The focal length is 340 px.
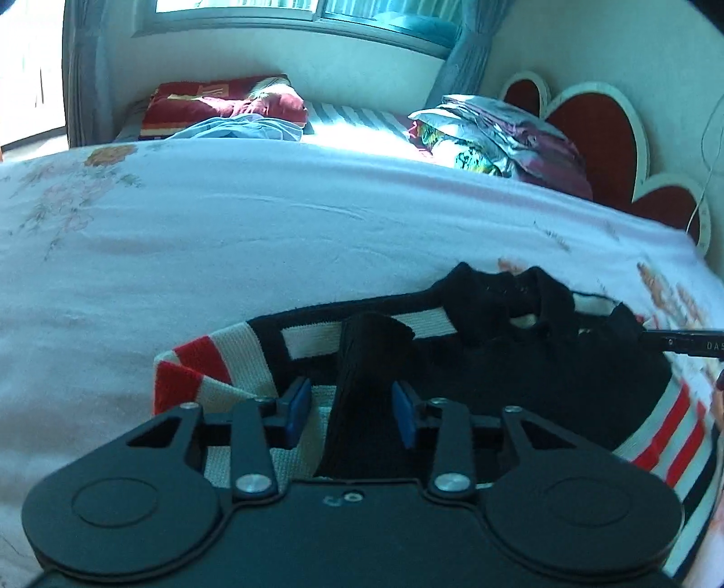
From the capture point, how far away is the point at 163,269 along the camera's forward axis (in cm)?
19.2

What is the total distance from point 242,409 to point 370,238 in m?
0.195

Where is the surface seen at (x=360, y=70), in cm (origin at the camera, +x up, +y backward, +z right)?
(119.6, -140.3, 3.2)

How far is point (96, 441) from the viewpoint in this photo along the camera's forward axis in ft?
0.378

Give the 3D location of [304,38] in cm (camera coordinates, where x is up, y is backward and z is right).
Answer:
(127.4, -121.6, -23.6)

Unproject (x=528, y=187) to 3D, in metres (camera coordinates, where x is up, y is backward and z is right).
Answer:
(0.186, -0.452, 0.271)

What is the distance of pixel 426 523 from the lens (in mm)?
49

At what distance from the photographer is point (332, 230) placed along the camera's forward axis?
0.258 metres

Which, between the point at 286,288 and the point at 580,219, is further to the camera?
the point at 580,219

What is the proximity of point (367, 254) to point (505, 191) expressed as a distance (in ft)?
0.907

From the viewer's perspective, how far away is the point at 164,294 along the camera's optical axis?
181mm

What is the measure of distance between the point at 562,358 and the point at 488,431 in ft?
0.561

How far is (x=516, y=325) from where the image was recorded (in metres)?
0.235

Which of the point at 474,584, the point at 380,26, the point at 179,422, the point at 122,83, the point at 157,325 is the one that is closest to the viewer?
the point at 474,584

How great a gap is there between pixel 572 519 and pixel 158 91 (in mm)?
1591

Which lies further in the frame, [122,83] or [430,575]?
[122,83]

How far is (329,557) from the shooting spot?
0.042m

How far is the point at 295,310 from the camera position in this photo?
188 mm

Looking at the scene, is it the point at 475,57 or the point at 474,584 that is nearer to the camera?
the point at 474,584

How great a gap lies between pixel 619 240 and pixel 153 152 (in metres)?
0.705

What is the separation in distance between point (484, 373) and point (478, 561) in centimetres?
16.2

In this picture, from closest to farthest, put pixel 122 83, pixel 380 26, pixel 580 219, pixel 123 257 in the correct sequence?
pixel 123 257, pixel 580 219, pixel 122 83, pixel 380 26

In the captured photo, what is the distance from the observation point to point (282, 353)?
0.548 ft
